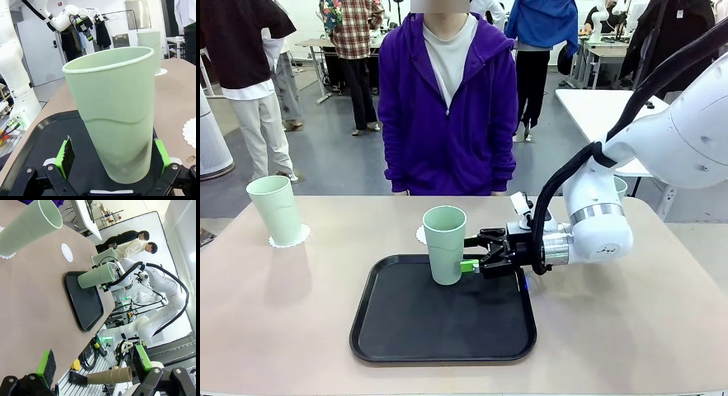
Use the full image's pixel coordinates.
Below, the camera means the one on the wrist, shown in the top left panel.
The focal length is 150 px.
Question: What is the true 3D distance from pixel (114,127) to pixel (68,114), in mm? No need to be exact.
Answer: roughly 259 mm

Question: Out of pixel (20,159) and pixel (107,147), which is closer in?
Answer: pixel (107,147)

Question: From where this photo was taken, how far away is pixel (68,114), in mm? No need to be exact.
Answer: roughly 366 mm

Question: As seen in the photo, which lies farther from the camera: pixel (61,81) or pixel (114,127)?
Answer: pixel (61,81)

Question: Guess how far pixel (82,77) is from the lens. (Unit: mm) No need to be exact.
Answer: roughly 107 mm

